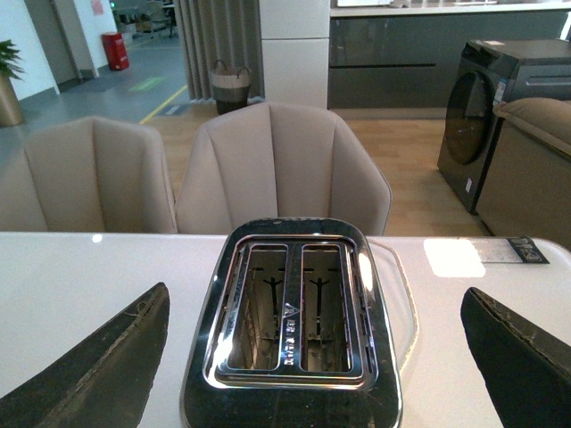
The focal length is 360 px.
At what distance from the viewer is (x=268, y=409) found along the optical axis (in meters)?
0.217

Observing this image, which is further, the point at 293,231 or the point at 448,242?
the point at 448,242

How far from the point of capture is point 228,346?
0.263 m

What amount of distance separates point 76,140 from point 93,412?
912 mm

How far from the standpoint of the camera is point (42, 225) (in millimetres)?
846

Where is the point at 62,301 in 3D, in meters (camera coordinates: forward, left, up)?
(0.573, 0.364, -0.137)

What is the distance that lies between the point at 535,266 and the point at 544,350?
0.659 meters

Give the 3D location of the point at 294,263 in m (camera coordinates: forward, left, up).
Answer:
(0.337, -0.009, -0.043)

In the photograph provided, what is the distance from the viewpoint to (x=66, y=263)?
65.9 cm

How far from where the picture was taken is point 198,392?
22.9 centimetres

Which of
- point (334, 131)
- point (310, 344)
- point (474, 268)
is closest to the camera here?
point (310, 344)

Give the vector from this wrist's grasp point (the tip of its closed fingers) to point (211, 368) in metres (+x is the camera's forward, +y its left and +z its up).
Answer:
(0.145, 0.060, -0.082)

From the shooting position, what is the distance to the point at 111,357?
0.071 meters

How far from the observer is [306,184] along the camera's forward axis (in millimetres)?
889

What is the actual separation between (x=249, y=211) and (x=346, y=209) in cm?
24.0

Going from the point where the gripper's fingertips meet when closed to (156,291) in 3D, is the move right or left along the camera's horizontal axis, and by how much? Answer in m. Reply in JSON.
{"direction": "left", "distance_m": 0.042}

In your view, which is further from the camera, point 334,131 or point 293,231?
point 334,131

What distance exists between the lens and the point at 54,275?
2.063 ft

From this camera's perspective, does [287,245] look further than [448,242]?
No

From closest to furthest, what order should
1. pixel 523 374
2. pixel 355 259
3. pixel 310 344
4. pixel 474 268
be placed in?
pixel 523 374
pixel 355 259
pixel 310 344
pixel 474 268

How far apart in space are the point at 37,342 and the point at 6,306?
0.118 meters

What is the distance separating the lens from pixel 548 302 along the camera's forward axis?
1.778ft

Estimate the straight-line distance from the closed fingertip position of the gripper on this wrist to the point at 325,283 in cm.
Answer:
29.1

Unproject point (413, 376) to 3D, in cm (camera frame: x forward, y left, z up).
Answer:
(43.8, -15.9, -19.7)

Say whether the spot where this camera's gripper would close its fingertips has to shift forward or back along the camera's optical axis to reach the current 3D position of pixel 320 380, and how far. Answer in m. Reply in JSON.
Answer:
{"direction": "forward", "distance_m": 0.133}

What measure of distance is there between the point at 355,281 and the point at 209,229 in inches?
21.33
